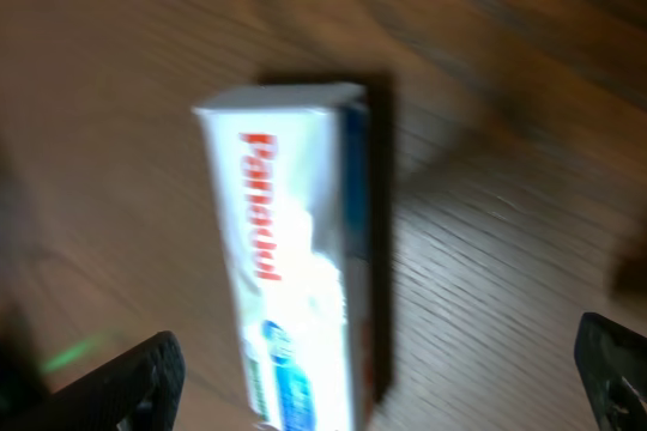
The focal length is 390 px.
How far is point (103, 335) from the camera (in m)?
0.263
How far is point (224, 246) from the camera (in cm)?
17.5
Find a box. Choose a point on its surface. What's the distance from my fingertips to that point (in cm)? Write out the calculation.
Where the fingertips would meet: at (368, 356), depth ≈ 9.5 cm
Box: at (285, 131), depth ≈ 10.8 cm
Forward = object depth − fingertip depth = 10.8 − 9.5 = 1.3 cm
Right of the fingertips ≈ -2.3 cm
Down from the fingertips ≈ -5.8 cm
Straight-line distance = √(forward² + right² + down²) = √(1.3² + (-2.3)² + (-5.8)²) = 6.4 cm
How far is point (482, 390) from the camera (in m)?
0.134
